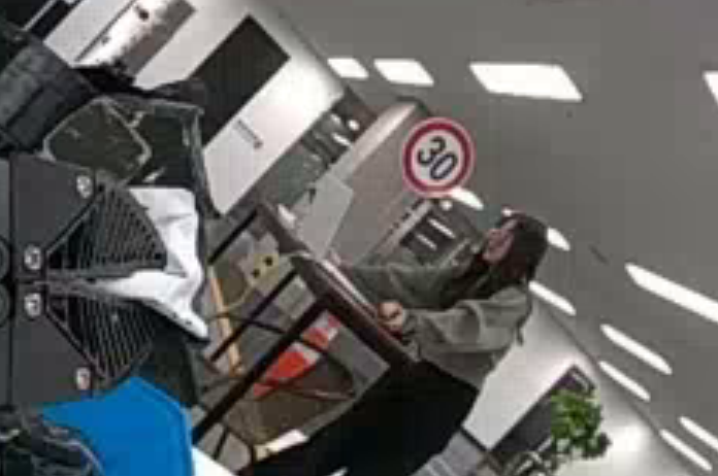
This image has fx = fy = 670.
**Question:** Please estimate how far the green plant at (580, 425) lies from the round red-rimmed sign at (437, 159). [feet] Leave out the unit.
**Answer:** 12.3

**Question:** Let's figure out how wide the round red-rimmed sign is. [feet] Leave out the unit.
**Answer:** 1.5

